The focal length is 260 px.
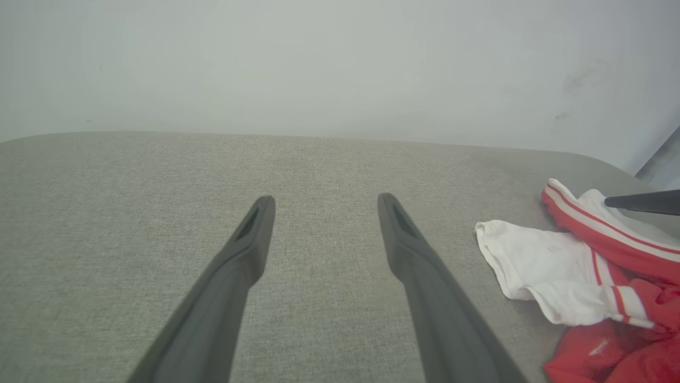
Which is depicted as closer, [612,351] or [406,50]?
[612,351]

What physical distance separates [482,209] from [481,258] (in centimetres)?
7.8

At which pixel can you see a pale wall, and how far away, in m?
(340,64), 0.520 m

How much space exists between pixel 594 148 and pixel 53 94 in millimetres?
1379

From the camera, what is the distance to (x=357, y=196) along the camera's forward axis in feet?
0.941

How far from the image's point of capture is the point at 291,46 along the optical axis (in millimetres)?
487

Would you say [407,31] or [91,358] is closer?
[91,358]

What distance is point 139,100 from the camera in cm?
50.2

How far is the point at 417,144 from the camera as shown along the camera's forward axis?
0.442 m

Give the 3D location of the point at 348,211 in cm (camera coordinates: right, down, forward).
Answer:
(1.0, 2.9, 26.5)

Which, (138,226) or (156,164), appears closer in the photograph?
(138,226)

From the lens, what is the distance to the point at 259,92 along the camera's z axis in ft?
1.734

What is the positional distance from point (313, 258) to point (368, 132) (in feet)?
1.489

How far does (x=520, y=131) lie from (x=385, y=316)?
2.364ft

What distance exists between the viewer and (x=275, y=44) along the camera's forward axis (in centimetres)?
48.1

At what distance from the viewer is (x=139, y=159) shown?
307mm

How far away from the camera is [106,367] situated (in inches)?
5.55

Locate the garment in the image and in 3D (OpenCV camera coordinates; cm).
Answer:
(573, 271), at (21.7, 8.1, 23.2)

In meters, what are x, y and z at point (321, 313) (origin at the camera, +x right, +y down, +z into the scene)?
(-0.012, 0.091, 0.181)
